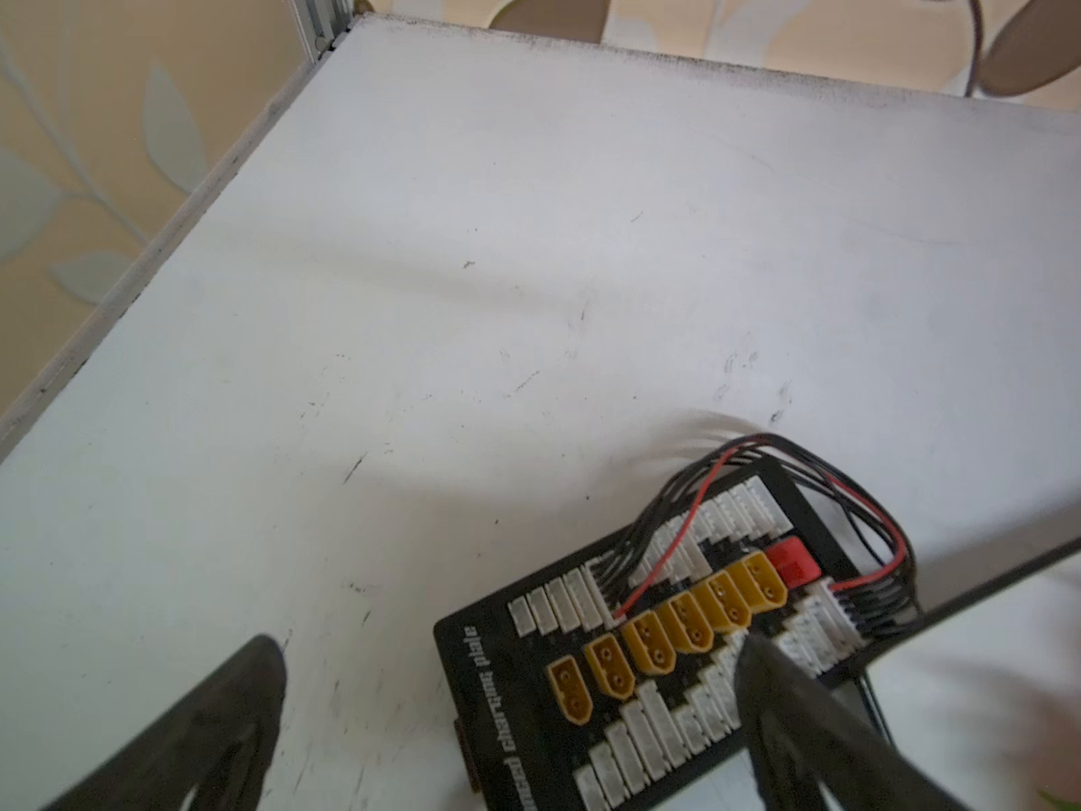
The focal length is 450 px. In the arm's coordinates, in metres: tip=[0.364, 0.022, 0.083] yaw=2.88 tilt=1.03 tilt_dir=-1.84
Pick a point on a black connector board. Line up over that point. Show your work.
Black connector board: at (555, 739)
Where the gripper would land: (504, 679)
Offset right in the picture ≈ 0.015 m
Offset up in the picture ≈ -0.015 m
Picture right, in the arm's axes = (cos(yaw), sin(yaw)) = (cos(2.88), sin(2.88)) = (-0.966, 0.259)
Picture up, in the arm's axes = (-sin(yaw), cos(yaw)) = (-0.259, -0.966)
Move = offset right × picture right + offset up × picture up = 0.015 × (-0.966, 0.259) + (-0.015) × (-0.259, -0.966) = (-0.011, 0.018) m
Goal = tip + move = (0.364, 0.022) + (-0.011, 0.018) = (0.353, 0.040) m
Distance to move = √((-0.011)² + 0.018²) = 0.021 m
Lined up before moving (within 0.02 m)? 0.021 ≥ 0.02, so no
